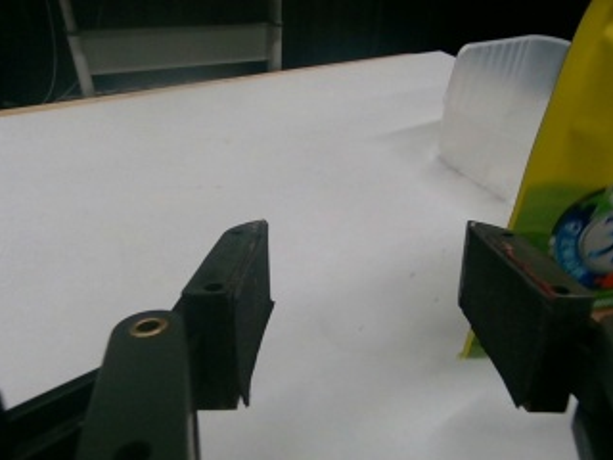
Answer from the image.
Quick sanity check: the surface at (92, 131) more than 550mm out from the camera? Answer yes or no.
No

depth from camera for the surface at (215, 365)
7.6cm

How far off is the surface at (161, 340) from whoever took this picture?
6.6cm

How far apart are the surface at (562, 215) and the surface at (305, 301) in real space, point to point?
13.8cm

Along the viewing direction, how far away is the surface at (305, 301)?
23.5cm

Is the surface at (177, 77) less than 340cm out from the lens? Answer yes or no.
Yes

